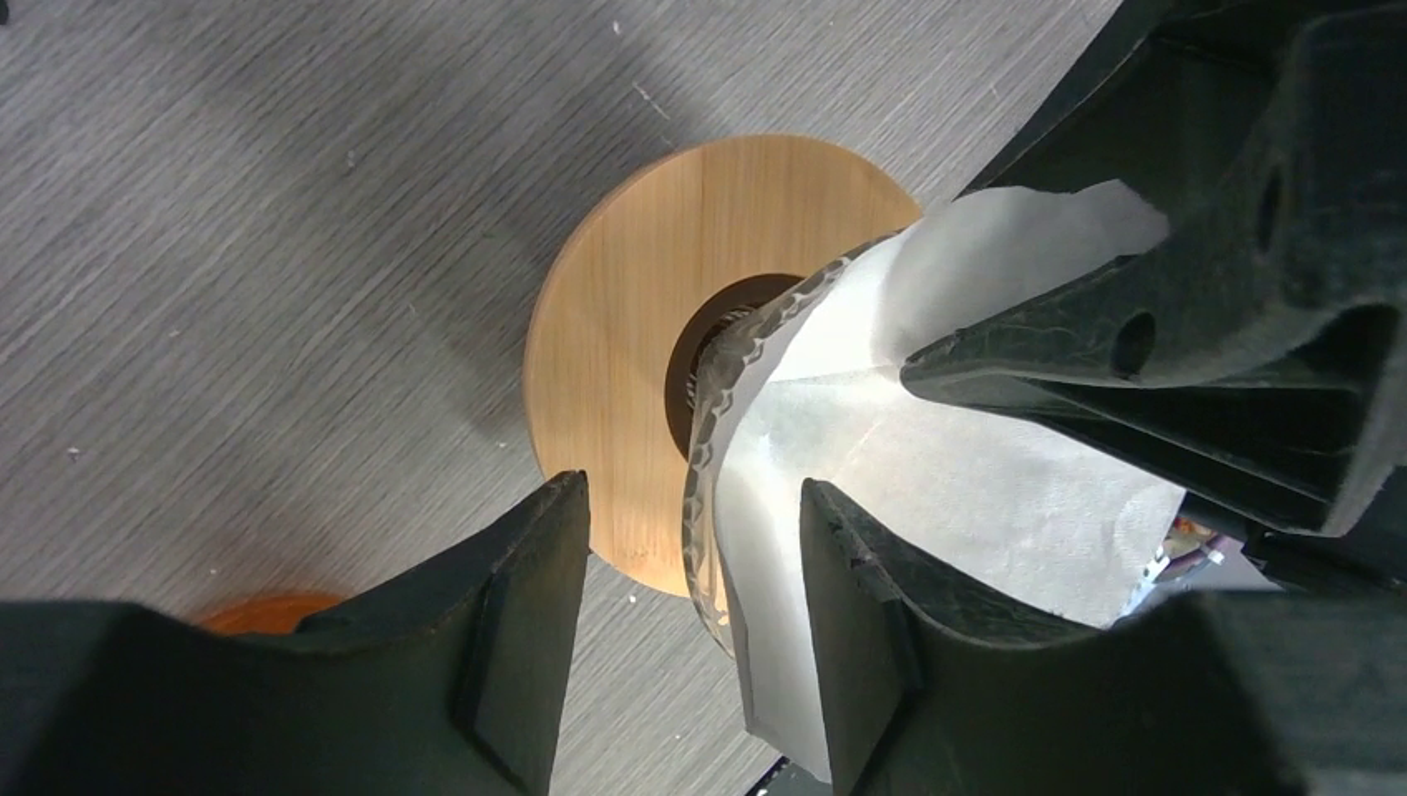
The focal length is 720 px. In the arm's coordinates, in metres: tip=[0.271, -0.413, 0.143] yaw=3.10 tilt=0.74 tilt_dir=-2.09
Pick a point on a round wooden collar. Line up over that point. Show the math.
Round wooden collar: at (754, 206)
Where the gripper would land: (649, 453)
Error right in the picture ≈ 0.026 m
Error up in the picture ≈ 0.058 m
Picture right, in the arm's axes = (cos(yaw), sin(yaw)) = (cos(3.10), sin(3.10)) = (-0.999, 0.042)
Picture up, in the arm's axes = (-sin(yaw), cos(yaw)) = (-0.042, -0.999)
Move = error right · picture right + error up · picture up = 0.026 · (-0.999, 0.042) + 0.058 · (-0.042, -0.999) = (-0.028, -0.057) m
Goal = tip + move = (0.271, -0.413) + (-0.028, -0.057) = (0.243, -0.470) m
Distance to move = √((-0.028)² + (-0.057)²) = 0.064 m
Lined up before the move (within 0.02 m)? 0.064 ≥ 0.02, so no
